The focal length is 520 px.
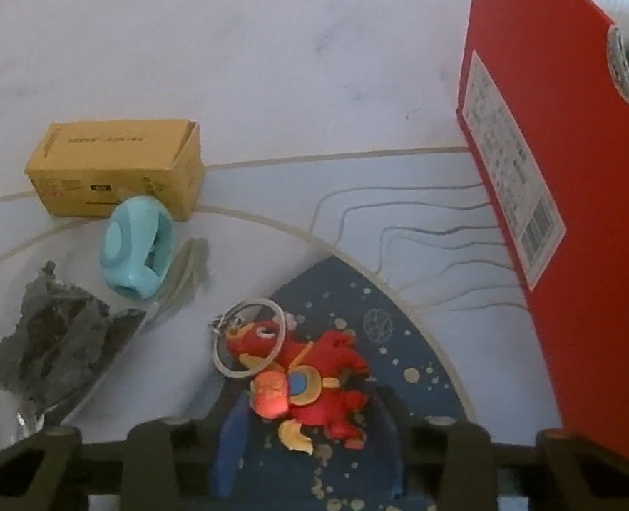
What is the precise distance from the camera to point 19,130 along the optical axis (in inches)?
10.53

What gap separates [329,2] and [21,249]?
247 mm

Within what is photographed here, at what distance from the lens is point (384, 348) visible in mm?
185

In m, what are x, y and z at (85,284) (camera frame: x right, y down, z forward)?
(-0.094, 0.011, 0.205)

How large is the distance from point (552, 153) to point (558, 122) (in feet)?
0.04

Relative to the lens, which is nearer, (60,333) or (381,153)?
(60,333)

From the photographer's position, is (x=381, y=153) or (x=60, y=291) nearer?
(x=60, y=291)

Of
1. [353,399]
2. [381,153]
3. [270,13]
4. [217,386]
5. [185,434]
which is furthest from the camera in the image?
[270,13]

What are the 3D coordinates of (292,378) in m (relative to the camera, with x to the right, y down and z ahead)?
(-0.007, 0.038, 0.162)

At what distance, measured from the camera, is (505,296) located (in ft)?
0.64

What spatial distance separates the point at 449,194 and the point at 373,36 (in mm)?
132

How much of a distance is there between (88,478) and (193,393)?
3.72 inches

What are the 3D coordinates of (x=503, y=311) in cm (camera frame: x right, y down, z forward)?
(7.2, 2.1, 19.2)

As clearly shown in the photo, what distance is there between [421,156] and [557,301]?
0.334 feet

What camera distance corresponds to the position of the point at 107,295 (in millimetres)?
200

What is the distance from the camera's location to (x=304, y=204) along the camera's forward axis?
0.23 metres

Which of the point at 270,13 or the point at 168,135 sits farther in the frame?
the point at 270,13

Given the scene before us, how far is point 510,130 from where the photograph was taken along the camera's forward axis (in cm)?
19.0

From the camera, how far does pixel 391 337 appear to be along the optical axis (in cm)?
18.8

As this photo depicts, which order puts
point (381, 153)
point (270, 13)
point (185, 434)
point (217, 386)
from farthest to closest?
1. point (270, 13)
2. point (381, 153)
3. point (217, 386)
4. point (185, 434)

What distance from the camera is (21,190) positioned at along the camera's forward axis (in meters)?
0.24

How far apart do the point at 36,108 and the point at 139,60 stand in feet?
0.23

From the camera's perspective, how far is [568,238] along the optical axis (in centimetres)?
15.4
